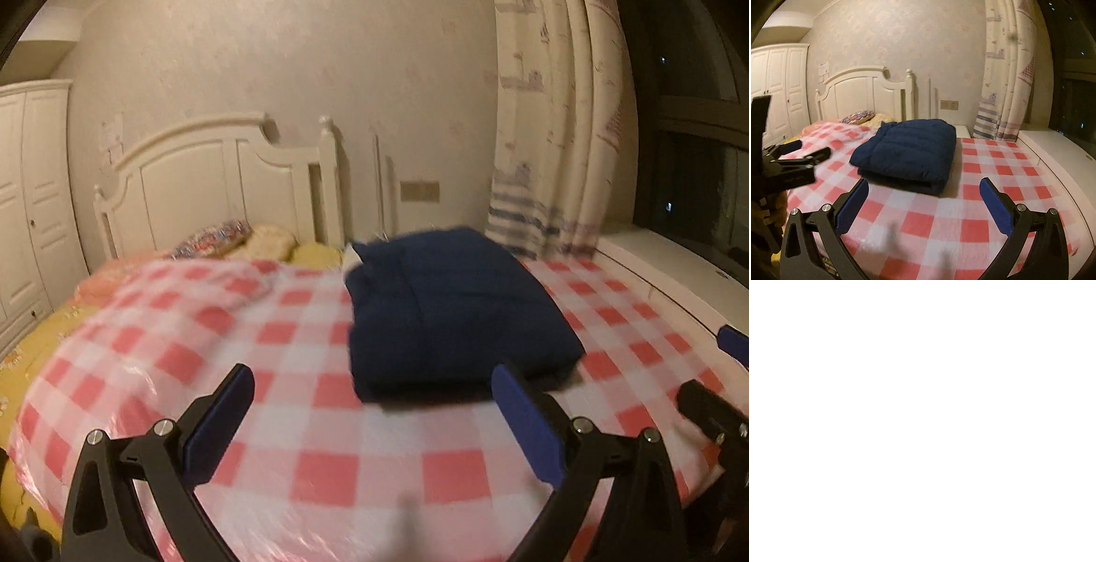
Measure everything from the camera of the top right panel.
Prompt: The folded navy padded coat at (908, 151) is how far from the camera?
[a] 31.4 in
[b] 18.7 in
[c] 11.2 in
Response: [c]

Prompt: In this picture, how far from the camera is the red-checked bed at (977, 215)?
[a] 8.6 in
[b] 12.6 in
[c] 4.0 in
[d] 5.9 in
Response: [a]

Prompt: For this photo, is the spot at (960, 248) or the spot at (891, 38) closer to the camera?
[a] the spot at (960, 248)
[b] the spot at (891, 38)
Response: [a]

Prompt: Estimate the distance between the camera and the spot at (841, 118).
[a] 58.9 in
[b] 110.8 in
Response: [a]

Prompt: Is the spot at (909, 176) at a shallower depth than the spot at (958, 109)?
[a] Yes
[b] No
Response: [a]

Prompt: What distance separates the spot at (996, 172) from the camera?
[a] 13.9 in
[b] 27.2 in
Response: [a]

